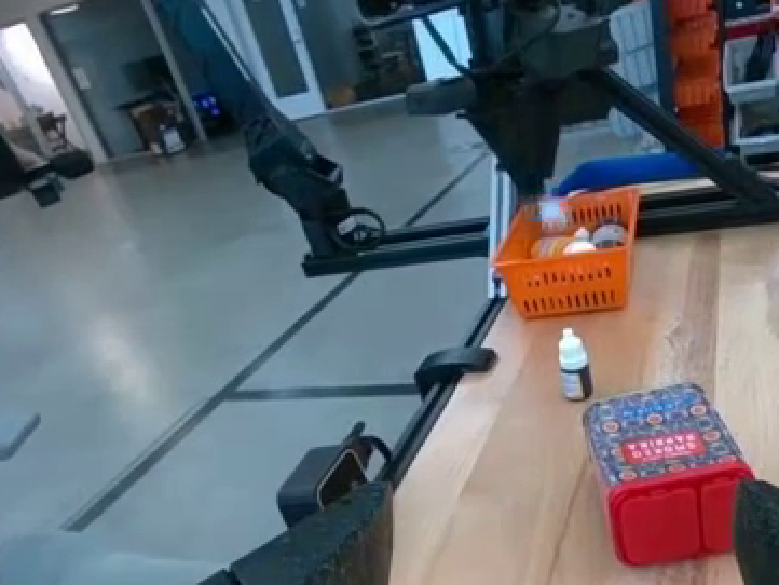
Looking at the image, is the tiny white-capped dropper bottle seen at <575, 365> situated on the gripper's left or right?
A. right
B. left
A.
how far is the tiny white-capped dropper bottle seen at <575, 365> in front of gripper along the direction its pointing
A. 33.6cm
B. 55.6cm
A.
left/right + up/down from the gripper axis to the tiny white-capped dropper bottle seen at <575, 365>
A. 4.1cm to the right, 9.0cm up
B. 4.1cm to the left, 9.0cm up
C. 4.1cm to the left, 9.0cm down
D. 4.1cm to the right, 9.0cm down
D.
